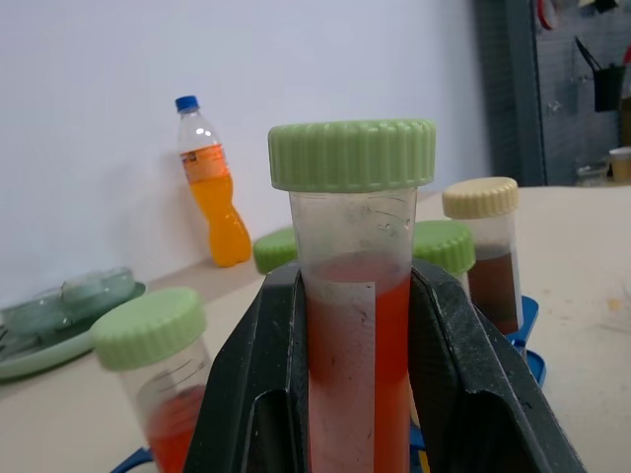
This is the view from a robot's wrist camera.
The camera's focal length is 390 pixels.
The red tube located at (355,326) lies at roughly 3.0 inches from the camera.
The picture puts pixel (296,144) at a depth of 2.7 inches.
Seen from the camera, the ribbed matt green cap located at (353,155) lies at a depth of 2.6 inches.
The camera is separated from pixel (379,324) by 3.0 inches.
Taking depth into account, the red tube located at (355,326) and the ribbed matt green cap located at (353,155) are 1.3 inches apart.
